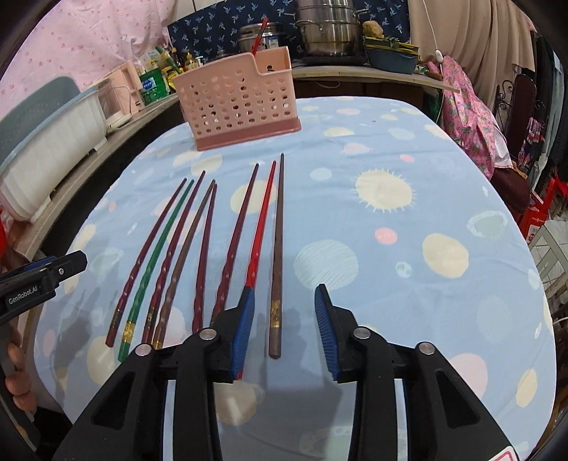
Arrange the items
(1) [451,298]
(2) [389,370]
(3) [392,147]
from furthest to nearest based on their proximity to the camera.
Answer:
1. (3) [392,147]
2. (1) [451,298]
3. (2) [389,370]

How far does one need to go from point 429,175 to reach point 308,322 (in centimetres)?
21.8

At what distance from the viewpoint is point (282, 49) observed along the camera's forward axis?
259 mm

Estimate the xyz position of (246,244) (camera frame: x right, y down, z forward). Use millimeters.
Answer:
(-34, 5, 192)

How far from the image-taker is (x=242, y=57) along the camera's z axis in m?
0.228

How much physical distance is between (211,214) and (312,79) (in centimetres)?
73.6

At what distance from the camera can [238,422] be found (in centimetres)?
10.0

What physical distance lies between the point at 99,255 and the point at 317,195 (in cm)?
29.6

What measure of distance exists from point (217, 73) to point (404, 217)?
0.311 metres

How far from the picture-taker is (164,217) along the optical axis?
0.239m

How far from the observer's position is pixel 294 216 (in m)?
0.204

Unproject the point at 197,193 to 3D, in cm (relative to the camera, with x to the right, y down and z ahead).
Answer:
(-11.0, -5.7, 25.7)

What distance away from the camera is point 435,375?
1.91 inches

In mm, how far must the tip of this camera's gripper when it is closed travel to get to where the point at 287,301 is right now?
25

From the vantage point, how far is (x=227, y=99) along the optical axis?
279 mm

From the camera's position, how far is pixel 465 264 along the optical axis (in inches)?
5.46

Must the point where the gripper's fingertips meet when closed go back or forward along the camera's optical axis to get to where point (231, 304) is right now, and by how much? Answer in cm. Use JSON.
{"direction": "forward", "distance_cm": 2.7}

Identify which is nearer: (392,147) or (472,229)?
(472,229)

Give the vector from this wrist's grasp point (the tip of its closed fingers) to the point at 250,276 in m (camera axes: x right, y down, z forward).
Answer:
(-0.028, -0.007, 0.039)

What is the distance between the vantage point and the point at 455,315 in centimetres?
11.7

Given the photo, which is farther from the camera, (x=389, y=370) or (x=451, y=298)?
(x=451, y=298)

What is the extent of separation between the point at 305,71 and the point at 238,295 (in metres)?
0.796

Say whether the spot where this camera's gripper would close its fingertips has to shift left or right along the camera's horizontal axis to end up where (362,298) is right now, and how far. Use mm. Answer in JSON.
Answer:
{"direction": "right", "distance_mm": 53}

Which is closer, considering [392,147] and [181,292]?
[181,292]

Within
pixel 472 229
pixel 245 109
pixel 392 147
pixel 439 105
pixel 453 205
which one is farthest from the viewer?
pixel 439 105

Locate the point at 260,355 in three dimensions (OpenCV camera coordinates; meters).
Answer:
(-0.017, 0.077, 0.130)

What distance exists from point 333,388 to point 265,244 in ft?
0.414
